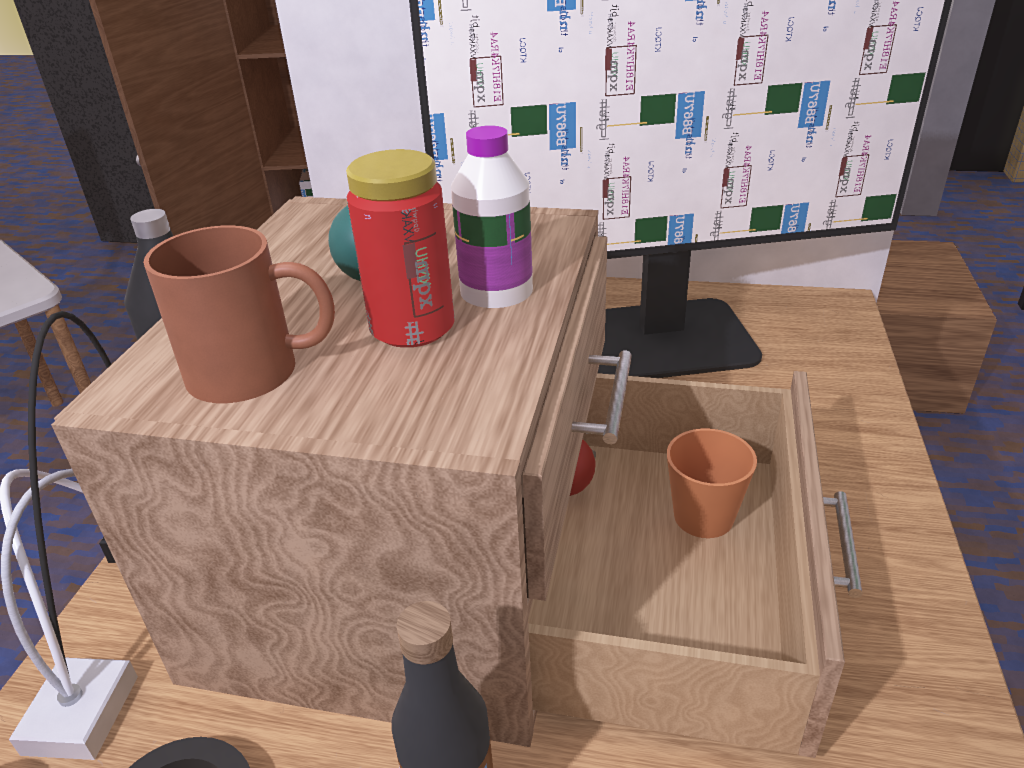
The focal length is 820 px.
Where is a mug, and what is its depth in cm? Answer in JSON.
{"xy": [230, 311], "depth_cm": 51.4}
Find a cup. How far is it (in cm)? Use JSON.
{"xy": [708, 465], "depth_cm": 81.2}
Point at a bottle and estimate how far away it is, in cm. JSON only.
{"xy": [436, 698], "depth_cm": 47.2}
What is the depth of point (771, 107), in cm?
93.4
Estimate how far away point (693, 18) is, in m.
0.868
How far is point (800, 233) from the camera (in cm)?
103.3
